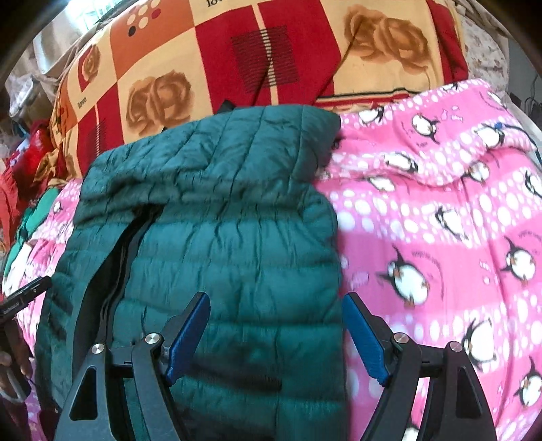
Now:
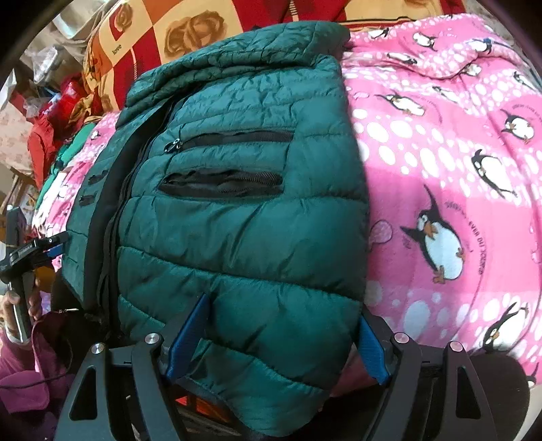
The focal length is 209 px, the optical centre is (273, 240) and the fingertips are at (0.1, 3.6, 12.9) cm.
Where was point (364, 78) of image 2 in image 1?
[362, 227]
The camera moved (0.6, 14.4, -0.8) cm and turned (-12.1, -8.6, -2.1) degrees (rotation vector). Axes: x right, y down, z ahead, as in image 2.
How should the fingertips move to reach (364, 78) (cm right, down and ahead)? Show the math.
Match in image 1: (362, 227)
Lens distortion: too large to triangulate
Depth by eye ~ 17.3 cm
Right of the camera ~ 10.8 cm
Down from the camera ~ -19.0 cm
Offset = (right, down, depth) - fingertips = (10.8, -19.0, 17.3) - (0.1, 3.6, 12.9) = (10.7, -22.6, 4.4) cm
Is that point where the fingertips would close? no
